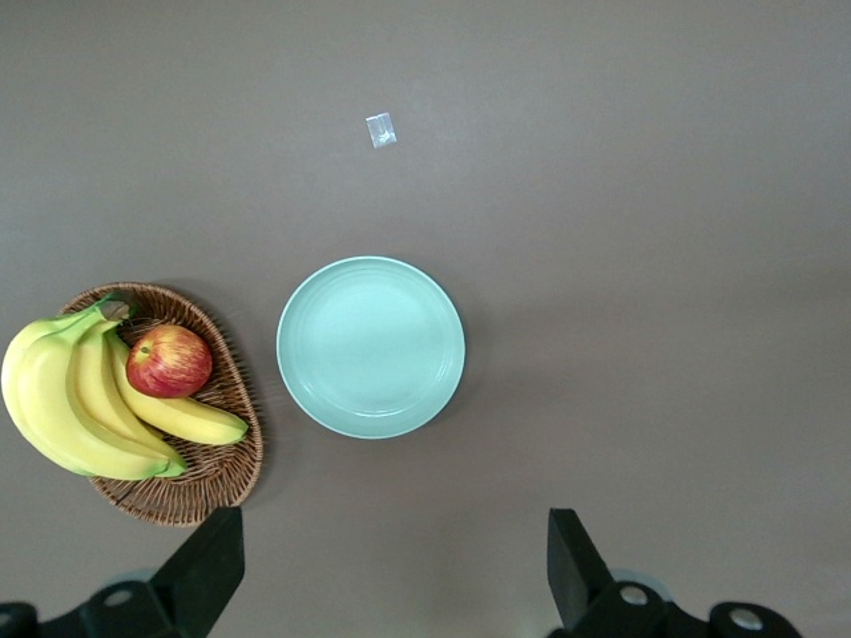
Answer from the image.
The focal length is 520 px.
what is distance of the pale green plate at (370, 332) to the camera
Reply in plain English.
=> Somewhere near 56.0 cm.
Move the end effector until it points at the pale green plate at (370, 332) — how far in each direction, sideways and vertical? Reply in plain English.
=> 5.5 cm left and 1.9 cm up, then it's aligned.
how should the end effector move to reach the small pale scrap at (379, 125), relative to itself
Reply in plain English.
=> Travel 4.1 cm left, 23.2 cm up and 37.7 cm forward.
